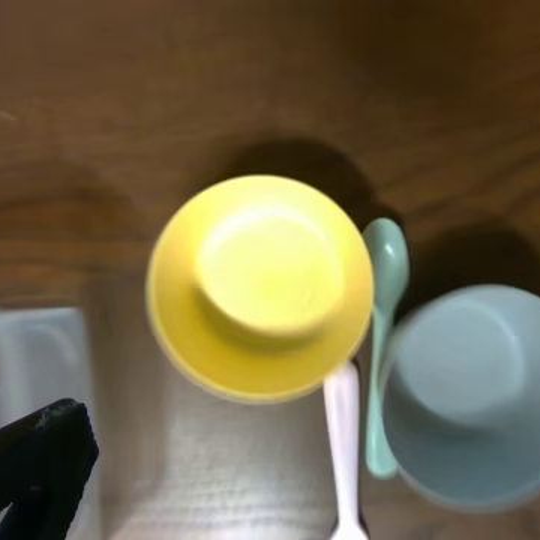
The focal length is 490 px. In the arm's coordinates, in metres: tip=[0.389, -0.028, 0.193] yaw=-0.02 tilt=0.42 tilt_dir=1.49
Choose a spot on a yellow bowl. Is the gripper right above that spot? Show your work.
Yellow bowl: at (260, 270)
Spot straight below the gripper: (310, 320)
Error right in the image ≈ -0.031 m
Error up in the image ≈ 0.030 m
Image right, in the arm's axes = (cos(yaw), sin(yaw)) = (cos(-0.02), sin(-0.02)) = (1.000, -0.020)
Image up, in the arm's axes = (-sin(yaw), cos(yaw)) = (0.020, 1.000)
Move = error right × image right + error up × image up = -0.031 × (1.000, -0.020) + 0.030 × (0.020, 1.000) = (-0.030, 0.031) m
New position = tip + move = (0.389, -0.028) + (-0.030, 0.031) = (0.359, 0.003) m
Length of the move = √((-0.030)² + 0.031²) = 0.043 m
Lined up (within 0.02 m)? 0.043 ≥ 0.02, so no
